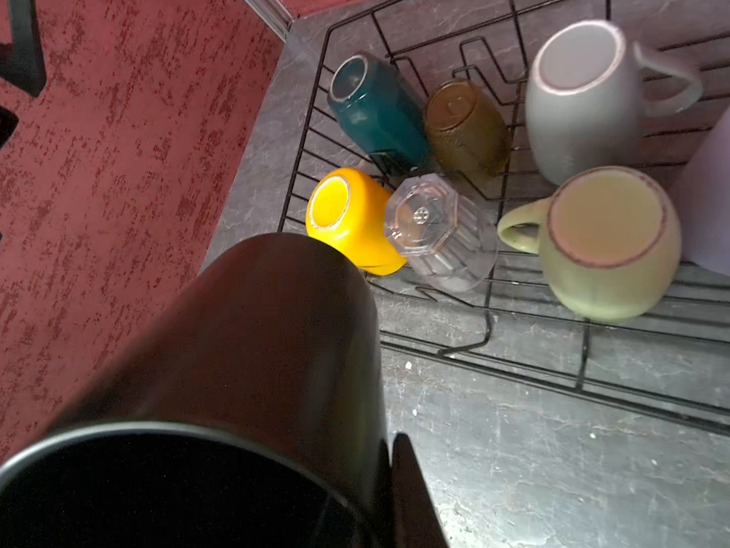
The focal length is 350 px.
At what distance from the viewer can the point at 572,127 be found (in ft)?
0.761

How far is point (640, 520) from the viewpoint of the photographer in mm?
250

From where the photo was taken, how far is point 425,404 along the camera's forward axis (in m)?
0.358

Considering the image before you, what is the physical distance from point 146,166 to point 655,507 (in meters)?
0.768

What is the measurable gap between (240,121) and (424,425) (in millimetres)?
658

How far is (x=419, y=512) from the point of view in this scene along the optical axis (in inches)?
2.71

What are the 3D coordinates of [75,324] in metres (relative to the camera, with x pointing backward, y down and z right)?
(-0.588, 0.078, -0.478)

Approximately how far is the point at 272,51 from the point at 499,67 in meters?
0.547

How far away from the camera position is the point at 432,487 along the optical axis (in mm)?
337

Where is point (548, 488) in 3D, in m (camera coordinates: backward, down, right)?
(-0.285, 0.162, 0.149)

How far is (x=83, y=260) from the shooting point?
0.575m

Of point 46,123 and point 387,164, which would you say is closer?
point 387,164

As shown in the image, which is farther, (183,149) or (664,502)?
(183,149)

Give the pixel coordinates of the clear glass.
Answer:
[440, 230]

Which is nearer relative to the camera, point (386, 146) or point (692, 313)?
point (692, 313)

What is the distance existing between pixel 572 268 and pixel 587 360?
0.131m

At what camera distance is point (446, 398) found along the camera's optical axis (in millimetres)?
347

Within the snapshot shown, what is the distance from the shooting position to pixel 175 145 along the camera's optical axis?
2.103 feet
